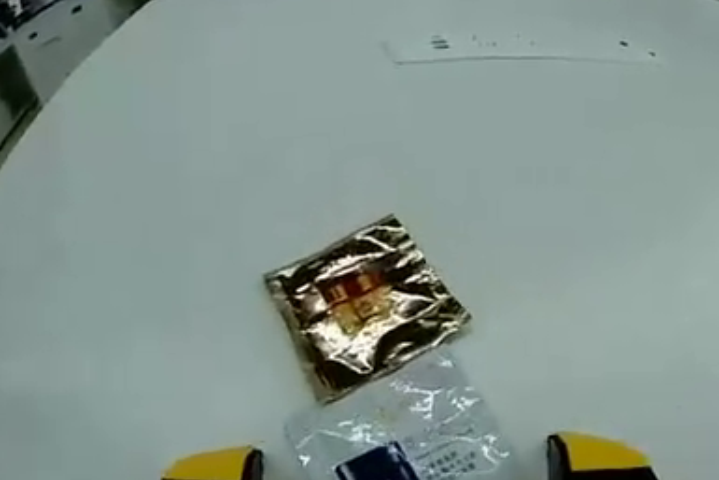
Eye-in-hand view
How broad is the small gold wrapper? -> 6.3 cm
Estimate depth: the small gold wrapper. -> 15.5 cm
